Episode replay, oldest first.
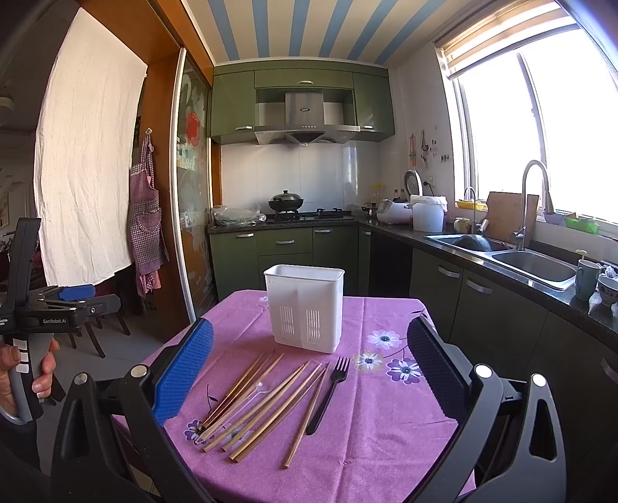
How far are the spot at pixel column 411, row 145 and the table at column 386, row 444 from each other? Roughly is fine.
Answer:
I'd say 2.2 m.
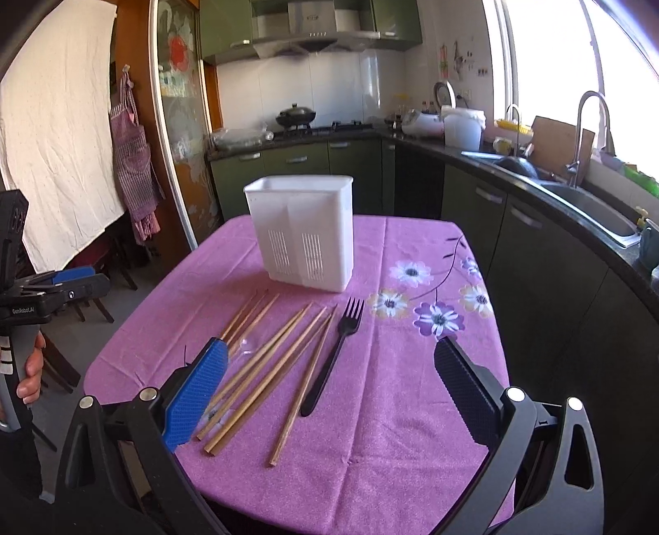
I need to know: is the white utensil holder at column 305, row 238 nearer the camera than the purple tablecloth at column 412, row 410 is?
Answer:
no
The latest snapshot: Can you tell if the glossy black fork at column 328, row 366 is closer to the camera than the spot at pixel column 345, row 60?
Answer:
yes
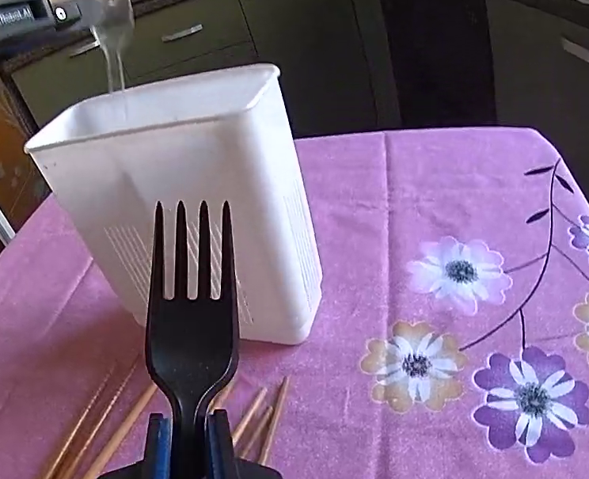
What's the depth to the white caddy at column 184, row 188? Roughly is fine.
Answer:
Roughly 0.2 m.
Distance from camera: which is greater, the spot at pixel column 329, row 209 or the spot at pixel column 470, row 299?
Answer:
I'd go with the spot at pixel column 329, row 209.
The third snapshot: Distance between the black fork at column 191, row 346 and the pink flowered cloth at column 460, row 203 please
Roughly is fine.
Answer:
My estimate is 0.3 m.
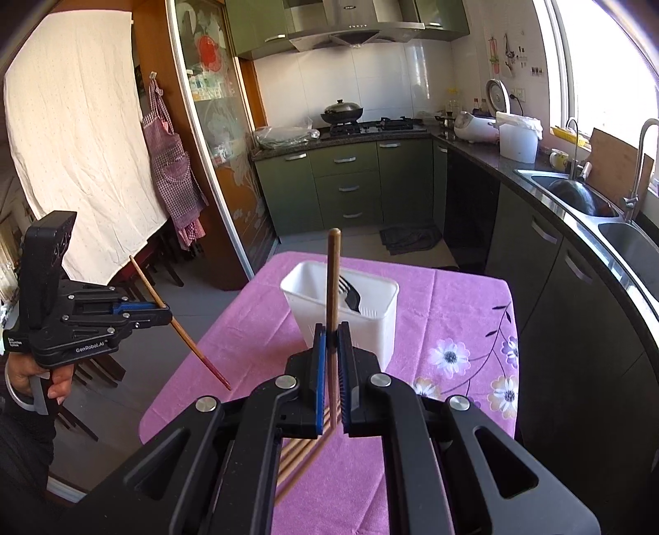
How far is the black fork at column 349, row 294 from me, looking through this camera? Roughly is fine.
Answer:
Close to 0.3 m.
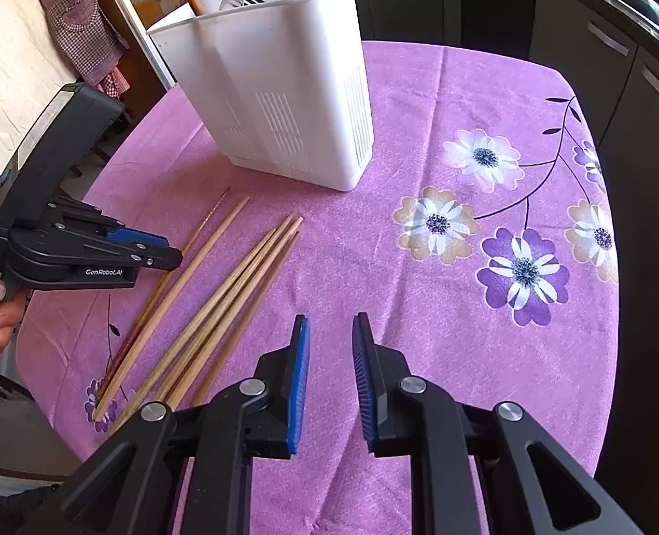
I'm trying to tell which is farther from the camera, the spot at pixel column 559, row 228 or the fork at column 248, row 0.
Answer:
It's the spot at pixel column 559, row 228.
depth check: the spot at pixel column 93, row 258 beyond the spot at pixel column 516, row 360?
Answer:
no
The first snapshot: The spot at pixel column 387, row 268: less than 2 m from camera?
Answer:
yes
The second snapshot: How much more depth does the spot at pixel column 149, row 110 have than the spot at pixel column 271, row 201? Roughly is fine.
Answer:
By about 0.6 m.
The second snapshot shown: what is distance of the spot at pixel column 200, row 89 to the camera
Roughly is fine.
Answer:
Roughly 1.4 m from the viewpoint.
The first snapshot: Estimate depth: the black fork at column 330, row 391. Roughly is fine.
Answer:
About 0.3 m.
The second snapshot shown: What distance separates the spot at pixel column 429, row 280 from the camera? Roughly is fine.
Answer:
Somewhere near 0.4 m.
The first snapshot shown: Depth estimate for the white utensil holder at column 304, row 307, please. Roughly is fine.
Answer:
0.4 m or so.
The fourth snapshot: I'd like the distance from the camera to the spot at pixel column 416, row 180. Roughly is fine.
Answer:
Its depth is about 1.7 m.
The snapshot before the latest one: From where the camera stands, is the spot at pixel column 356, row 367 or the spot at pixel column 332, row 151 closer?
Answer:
Closer: the spot at pixel column 356, row 367
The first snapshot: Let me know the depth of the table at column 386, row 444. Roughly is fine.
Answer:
About 0.2 m.
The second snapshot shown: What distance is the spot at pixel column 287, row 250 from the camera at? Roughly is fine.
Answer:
0.4 m.
